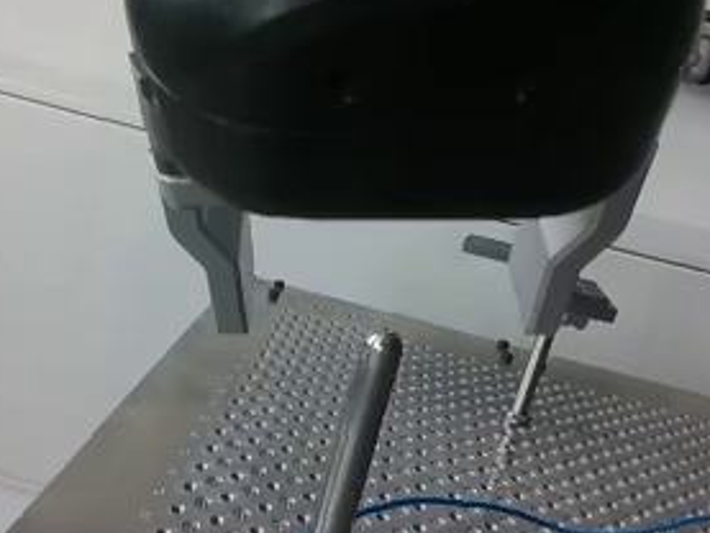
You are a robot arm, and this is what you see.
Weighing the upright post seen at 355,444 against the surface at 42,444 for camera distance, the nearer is the upright post seen at 355,444.
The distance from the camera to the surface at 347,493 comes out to twenty-three centimetres.
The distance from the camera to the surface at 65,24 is one hundred thirty-nine centimetres.
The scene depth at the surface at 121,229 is one hundred twenty centimetres.
